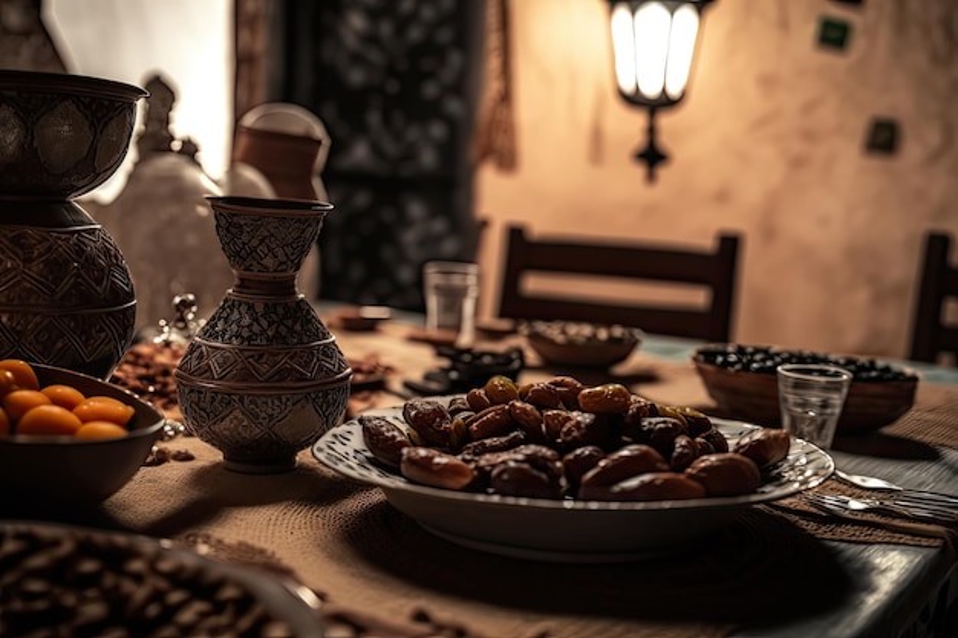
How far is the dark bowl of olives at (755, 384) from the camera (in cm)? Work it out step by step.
Edges: (697, 372), (916, 397)
True size ≈ 24.3 cm
Size in the image = √((916 − 697)² + (397 − 372)²) = 220 px
Focal length ≈ 1190 px
Depth = focal length × true size ÷ size in the image = 1190 × 24.3 ÷ 220 = 131.4 cm
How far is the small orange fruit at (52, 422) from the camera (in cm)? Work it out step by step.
Edges: (17, 424), (82, 424)
True size ≈ 4.3 cm
Size in the image = 82 − 17 = 65 px
Depth = focal length × true size ÷ size in the image = 1190 × 4.3 ÷ 65 = 78.7 cm
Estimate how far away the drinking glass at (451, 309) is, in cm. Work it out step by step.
Edges: (457, 262), (458, 346)
True size ≈ 12.8 cm
Size in the image = √((458 − 457)² + (346 − 262)²) = 84 px
Depth = focal length × true size ÷ size in the image = 1190 × 12.8 ÷ 84 = 181.3 cm
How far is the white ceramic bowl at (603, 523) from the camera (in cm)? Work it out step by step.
Edges: (311, 451), (833, 474)
True size ≈ 34.4 cm
Size in the image = √((833 − 311)² + (474 − 451)²) = 523 px
Depth = focal length × true size ÷ size in the image = 1190 × 34.4 ÷ 523 = 78.3 cm
